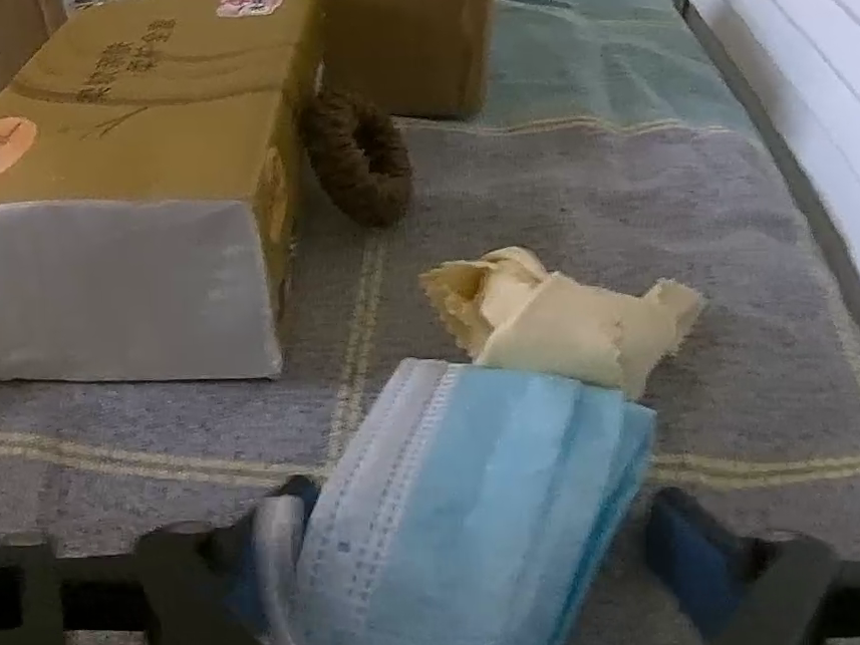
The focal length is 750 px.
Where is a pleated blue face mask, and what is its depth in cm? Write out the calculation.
Position in the image: (460, 534)
Edge pixels: (336, 468), (588, 588)
Apparent span = sqrt((588 - 336)^2 + (588 - 468)^2) = 279 px
Real span: about 5.1 cm
Distance from the camera = focal length * real span / apparent span = 750 * 5.1 / 279 = 13.7 cm
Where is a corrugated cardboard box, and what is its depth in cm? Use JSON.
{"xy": [403, 35], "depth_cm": 25.6}
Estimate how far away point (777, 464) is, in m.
0.178
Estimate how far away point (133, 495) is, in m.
0.162
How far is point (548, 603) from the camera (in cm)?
11.9
